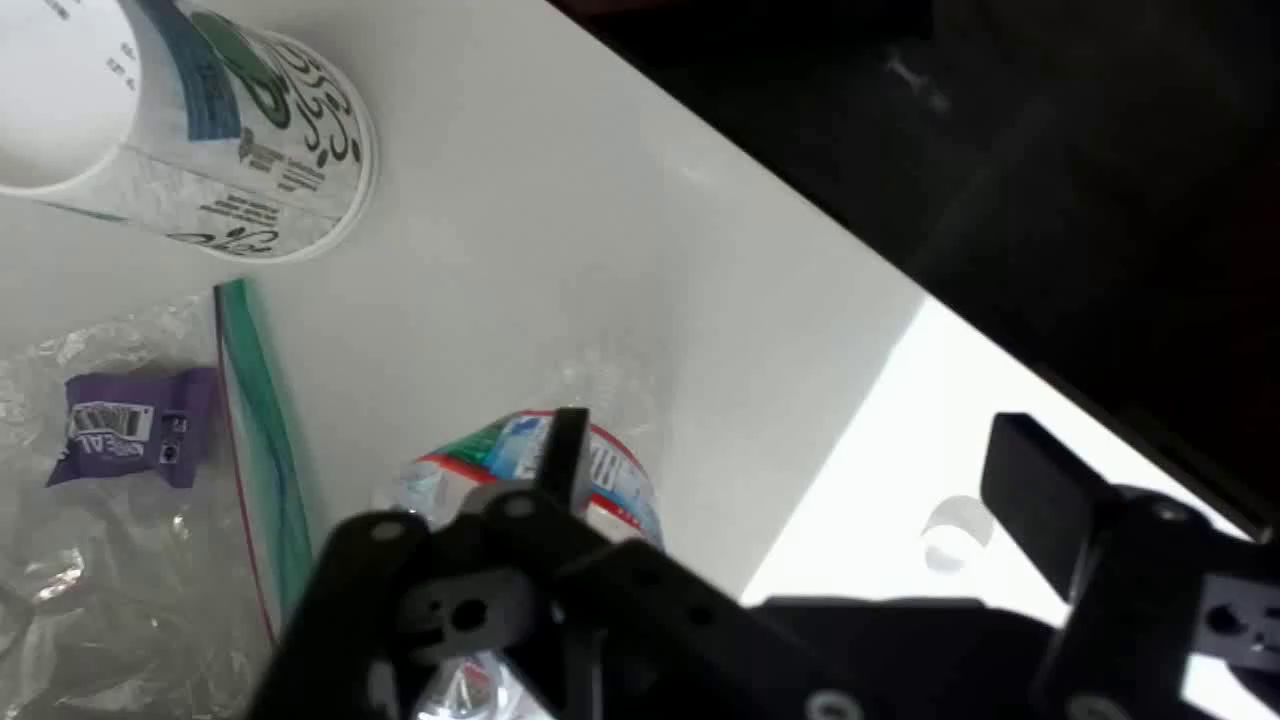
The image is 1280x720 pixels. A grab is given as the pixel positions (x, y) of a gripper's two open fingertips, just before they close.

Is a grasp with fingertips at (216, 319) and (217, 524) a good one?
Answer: No

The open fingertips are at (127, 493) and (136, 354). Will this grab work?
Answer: Yes

